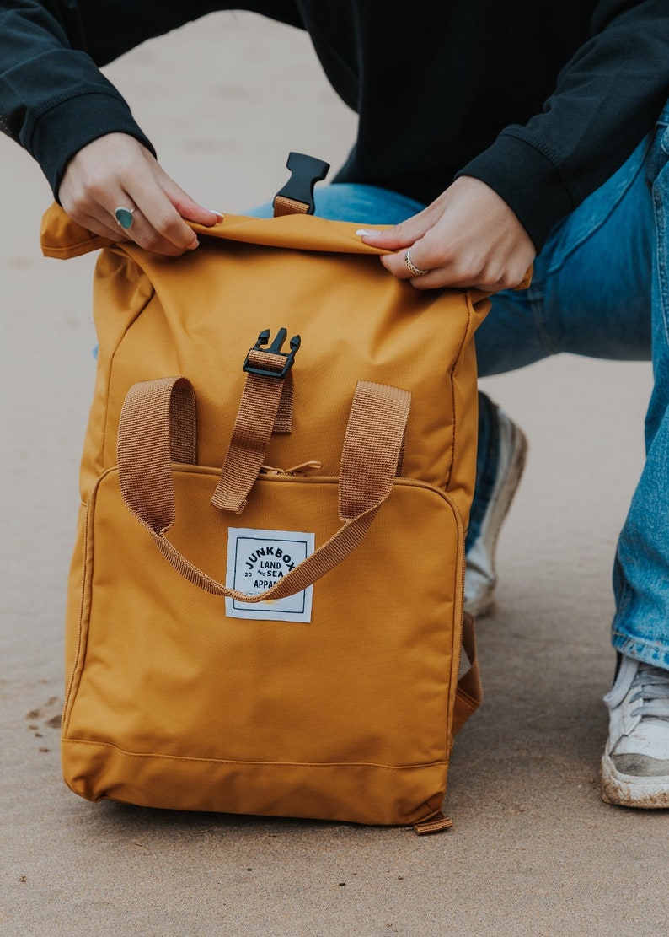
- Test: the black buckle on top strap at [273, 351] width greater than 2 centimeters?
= yep
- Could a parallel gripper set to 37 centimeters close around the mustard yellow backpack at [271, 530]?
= yep
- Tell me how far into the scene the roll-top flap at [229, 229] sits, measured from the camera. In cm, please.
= 120.9
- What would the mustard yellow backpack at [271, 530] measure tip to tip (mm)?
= 422
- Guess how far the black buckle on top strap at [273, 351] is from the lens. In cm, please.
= 116.0
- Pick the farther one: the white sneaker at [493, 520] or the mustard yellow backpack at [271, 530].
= white sneaker
